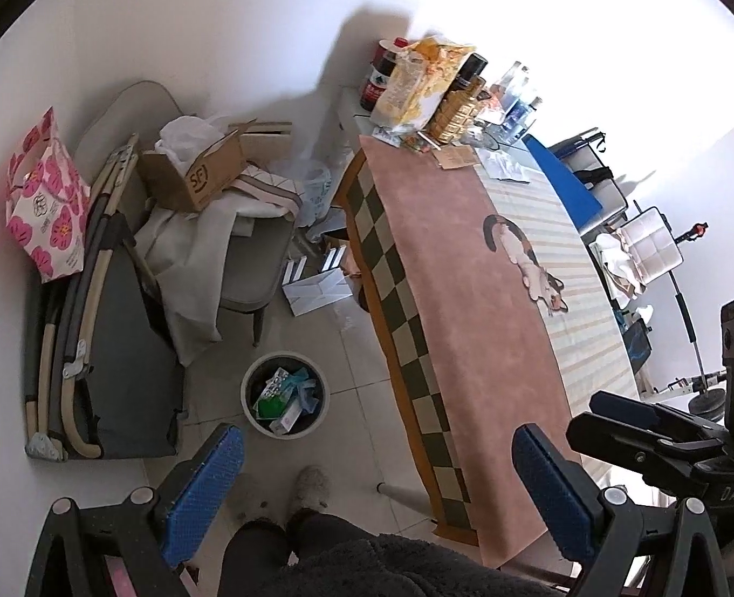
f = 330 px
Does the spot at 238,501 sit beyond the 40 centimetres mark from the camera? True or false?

true

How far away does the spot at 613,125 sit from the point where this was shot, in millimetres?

That's 1074 millimetres.

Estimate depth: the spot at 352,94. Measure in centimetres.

77.6 centimetres from the camera.

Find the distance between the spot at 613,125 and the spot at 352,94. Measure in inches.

Best guess: 49.4 inches.

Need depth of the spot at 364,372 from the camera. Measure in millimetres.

1245 millimetres or so.

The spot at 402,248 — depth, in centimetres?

Depth: 60.6 centimetres.

